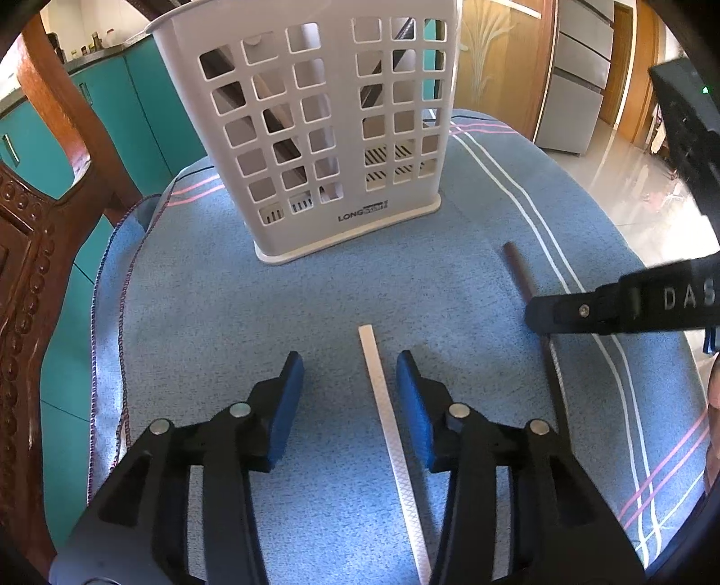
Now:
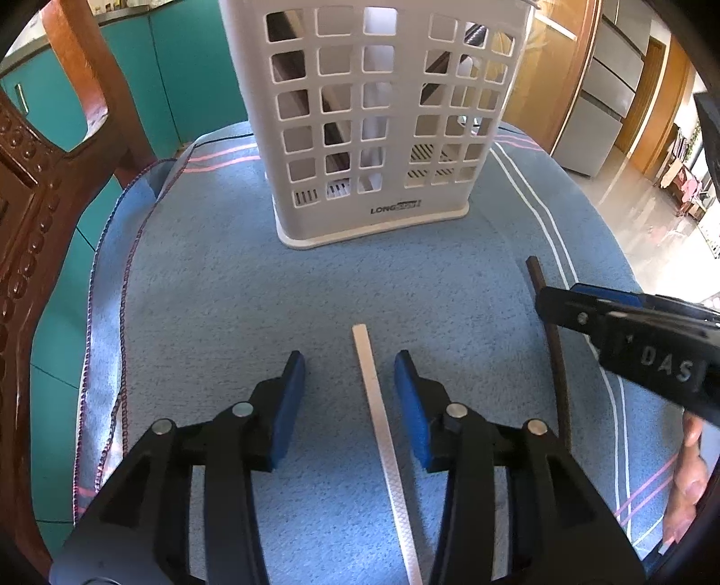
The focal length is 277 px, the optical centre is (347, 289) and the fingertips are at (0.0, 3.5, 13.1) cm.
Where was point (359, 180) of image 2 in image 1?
[320, 190]
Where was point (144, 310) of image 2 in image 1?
[139, 337]
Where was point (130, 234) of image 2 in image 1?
[123, 269]
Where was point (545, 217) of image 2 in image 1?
[522, 197]
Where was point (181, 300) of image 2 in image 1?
[171, 325]
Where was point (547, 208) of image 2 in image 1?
[523, 188]
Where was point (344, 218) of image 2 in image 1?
[314, 230]
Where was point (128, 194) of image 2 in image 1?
[119, 232]
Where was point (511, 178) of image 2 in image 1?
[483, 165]
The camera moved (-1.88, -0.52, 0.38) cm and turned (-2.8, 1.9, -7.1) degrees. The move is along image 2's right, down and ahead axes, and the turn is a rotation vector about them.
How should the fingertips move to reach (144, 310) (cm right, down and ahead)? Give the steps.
Same point in image 1: (139, 337)
Lens distortion: too large to triangulate
Depth by eye ≈ 12.3 cm
Right of the camera ≈ -11.2 cm
Down from the camera ≈ 1.1 cm
From the fingertips = (right, down, depth) - fingertips = (-11.2, 1.1, 12.3) - (0.0, 3.5, 13.1) = (-11.2, -2.4, -0.8) cm
Would closing now pinch that exact spot? no
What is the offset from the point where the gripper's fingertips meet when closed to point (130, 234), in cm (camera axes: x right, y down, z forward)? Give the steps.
Same point in image 1: (123, 269)
Lens distortion: too large to triangulate
Depth by eye ≈ 15.6 cm
Right of the camera ≈ -16.1 cm
Down from the camera ≈ -4.1 cm
From the fingertips = (right, down, depth) - fingertips = (-16.1, -4.1, 15.6) - (0.0, 3.5, 13.1) = (-16.1, -7.6, 2.5) cm
Would closing now pinch that exact spot? no
